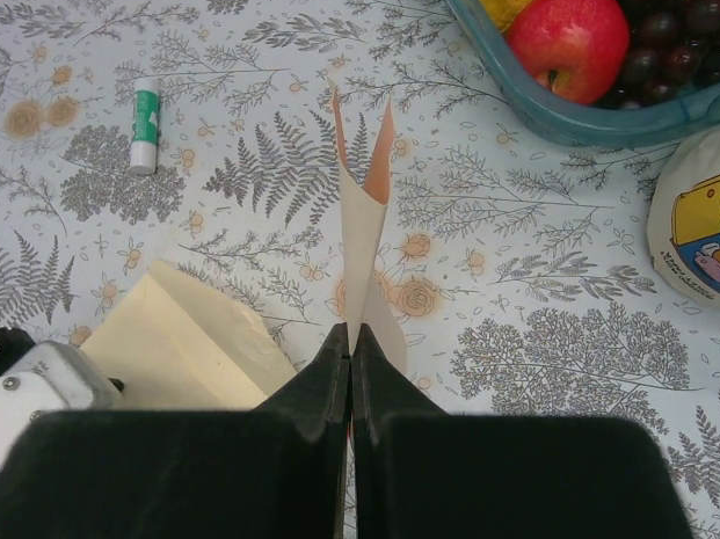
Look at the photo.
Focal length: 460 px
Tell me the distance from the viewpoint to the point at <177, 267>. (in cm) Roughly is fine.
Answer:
37 cm
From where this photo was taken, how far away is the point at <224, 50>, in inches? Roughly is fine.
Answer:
16 in
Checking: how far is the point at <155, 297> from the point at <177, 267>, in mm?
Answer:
30 mm
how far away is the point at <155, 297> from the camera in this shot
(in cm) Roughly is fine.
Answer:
37 cm
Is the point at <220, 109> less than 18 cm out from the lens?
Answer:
No
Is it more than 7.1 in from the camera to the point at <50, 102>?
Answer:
Yes
